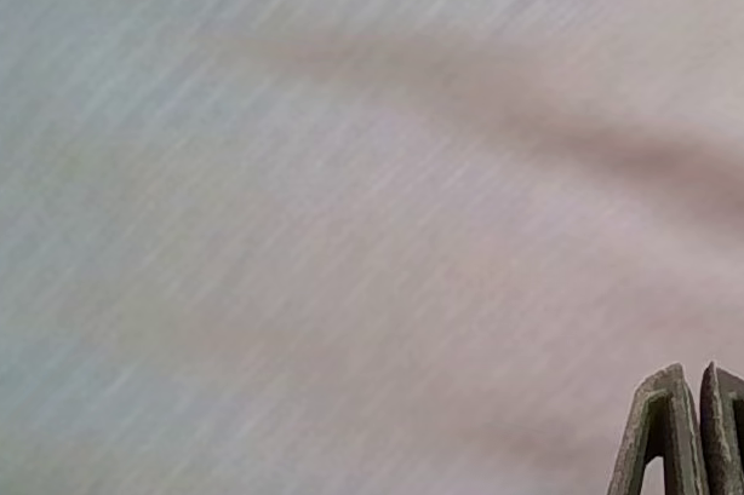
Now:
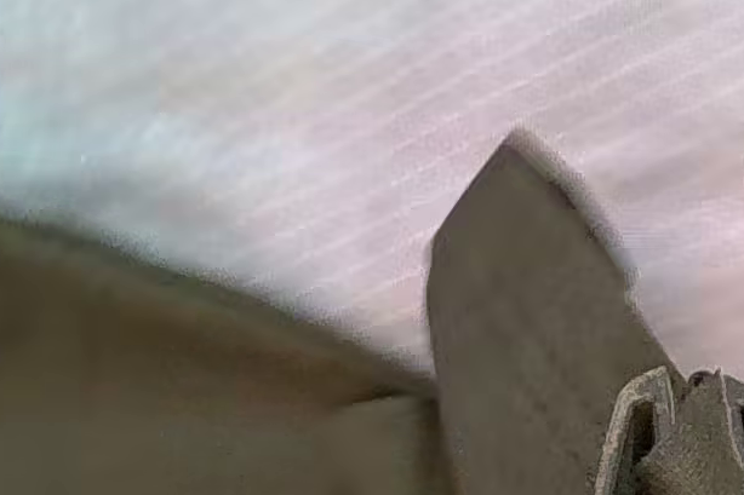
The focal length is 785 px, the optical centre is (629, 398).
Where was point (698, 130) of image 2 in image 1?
out of view
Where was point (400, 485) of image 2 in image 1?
out of view
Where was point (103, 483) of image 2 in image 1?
out of view
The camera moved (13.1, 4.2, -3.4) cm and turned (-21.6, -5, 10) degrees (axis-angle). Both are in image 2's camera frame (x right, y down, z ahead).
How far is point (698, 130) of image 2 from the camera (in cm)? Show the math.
Match in image 1: out of view, so can't triangulate
Depth ≈ 18.2 cm
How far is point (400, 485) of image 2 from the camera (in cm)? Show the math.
Match in image 1: out of view, so can't triangulate
Depth ≈ 17.4 cm
